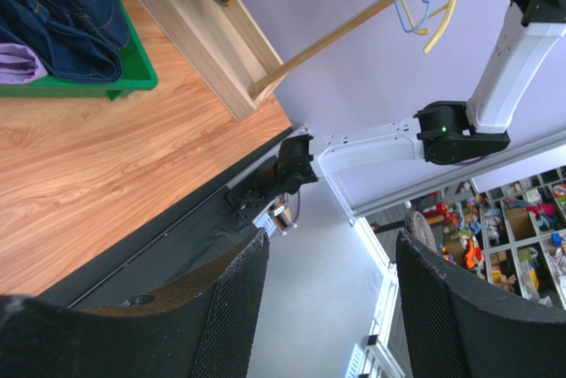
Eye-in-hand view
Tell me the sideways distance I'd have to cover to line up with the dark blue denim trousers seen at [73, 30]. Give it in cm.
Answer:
From here, 29.0 centimeters to the left.
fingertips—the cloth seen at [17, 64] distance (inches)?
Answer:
Roughly 15.5 inches.
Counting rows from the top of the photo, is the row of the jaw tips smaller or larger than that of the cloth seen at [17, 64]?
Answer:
The row number is larger for the jaw tips.
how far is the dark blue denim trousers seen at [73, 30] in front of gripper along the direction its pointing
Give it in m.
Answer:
0.292 meters more.
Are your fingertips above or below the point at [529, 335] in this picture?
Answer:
In the picture, the fingertips are above the point at [529, 335].
